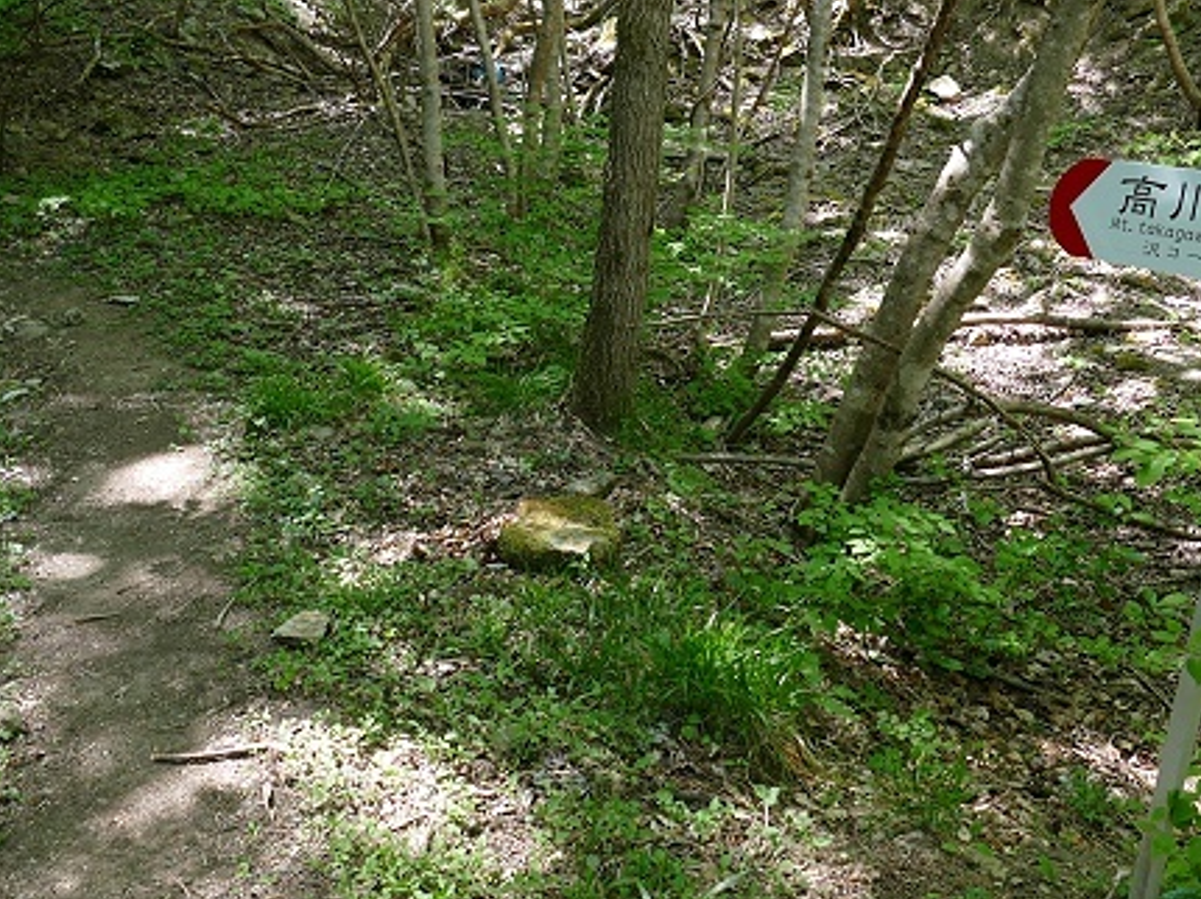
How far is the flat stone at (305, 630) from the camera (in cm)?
416.4
